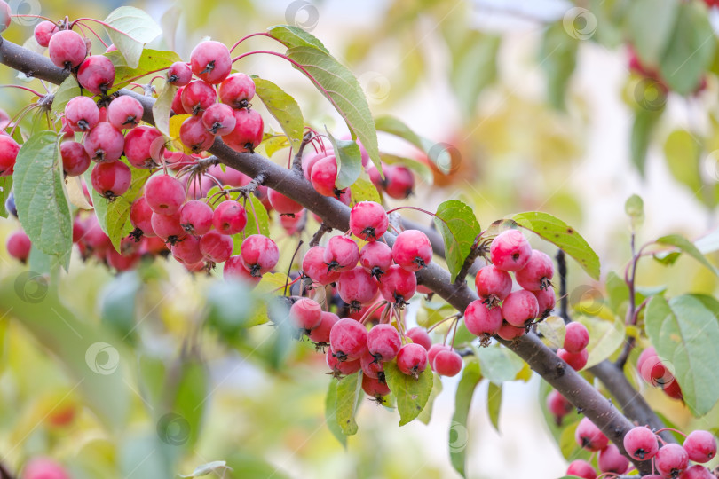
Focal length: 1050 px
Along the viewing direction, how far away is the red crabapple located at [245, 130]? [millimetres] 371 millimetres
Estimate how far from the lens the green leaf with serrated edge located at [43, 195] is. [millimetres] 368 millimetres
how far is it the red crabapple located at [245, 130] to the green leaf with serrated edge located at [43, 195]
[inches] 2.9 inches
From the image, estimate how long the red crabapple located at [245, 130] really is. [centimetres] 1.6 centimetres
